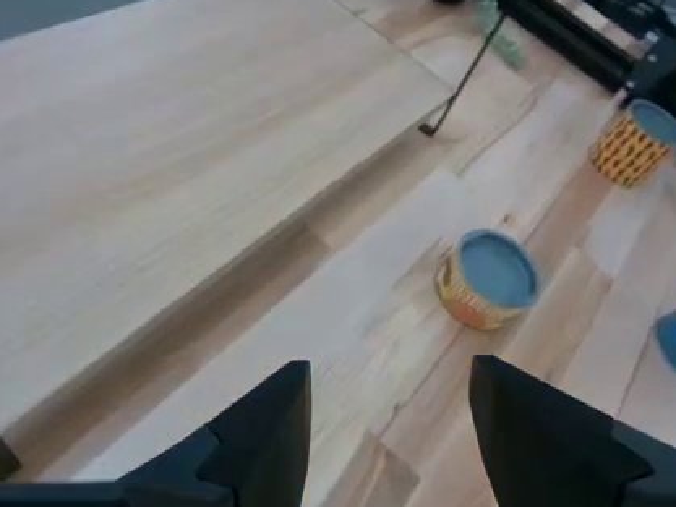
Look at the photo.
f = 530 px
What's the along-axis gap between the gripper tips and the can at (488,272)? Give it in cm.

Depth-wise, along the approach, the can at (488,272) lies in front of the fingers by 24.9 cm.

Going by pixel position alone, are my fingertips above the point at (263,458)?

Yes.

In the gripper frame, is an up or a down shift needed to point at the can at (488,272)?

For pointing at the can at (488,272), the required vertical shift in the gripper's frame is down.

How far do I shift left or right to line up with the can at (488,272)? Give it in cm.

The left/right gap between the gripper fingers and the can at (488,272) measures 9.2 cm to the right.

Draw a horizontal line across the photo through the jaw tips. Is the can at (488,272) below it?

No.

